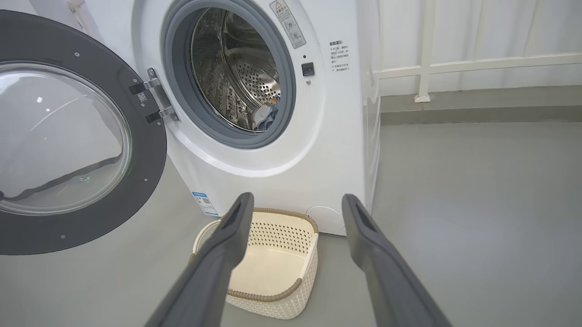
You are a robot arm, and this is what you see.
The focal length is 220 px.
[request] Quick one: depth of the surface at x=339, y=306 in cm?
[reply] 46.1
[request] How far is the surface at x=515, y=53 from where the picture was taken in cm?
[reply] 85.5
[request] The surface at x=339, y=306 is how far from the surface at x=199, y=88 in cm?
[reply] 61.6
[request] Which would the camera see as farther away: the surface at x=274, y=46 or the surface at x=388, y=224?
[reply] surface at x=388, y=224
[request] Can you tell how far the surface at x=199, y=88 is from the camera in cm?
[reply] 58.2
[request] Camera distance of the surface at x=450, y=180 in cm?
[reply] 70.1
[request] From this vantage point, how far off is the surface at x=478, y=141 in cm?
[reply] 84.3
[request] Using depth, how far is the surface at x=515, y=53 from the surface at x=388, y=224 in cm?
[reply] 92.9
